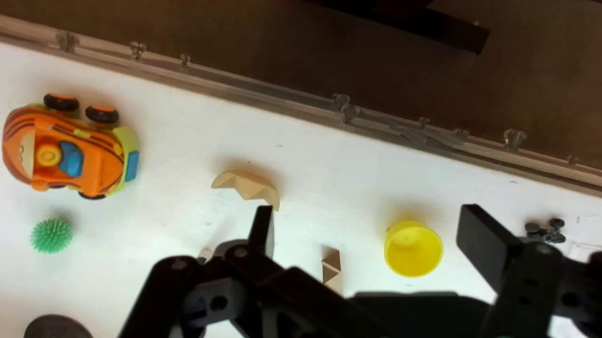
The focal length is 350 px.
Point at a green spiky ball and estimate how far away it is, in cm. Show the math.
Position in the image: (51, 235)
Edges: (48, 218), (56, 252)
Span in pixels = √((56 − 48)² + (252 − 218)²) = 35 px
Actual span ≈ 3.8 cm
Depth = focal length × actual span ÷ span in pixels = 350 × 3.8 ÷ 35 = 38.0 cm
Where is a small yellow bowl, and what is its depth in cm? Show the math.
Position in the image: (414, 249)
Edges: (383, 244), (442, 253)
Span in pixels = √((442 − 383)² + (253 − 244)²) = 60 px
Actual span ≈ 6.0 cm
Depth = focal length × actual span ÷ span in pixels = 350 × 6.0 ÷ 60 = 35.0 cm
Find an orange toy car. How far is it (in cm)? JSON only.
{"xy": [70, 150], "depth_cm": 32.5}
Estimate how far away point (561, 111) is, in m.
1.109
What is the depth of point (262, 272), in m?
0.103
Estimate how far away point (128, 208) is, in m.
0.388
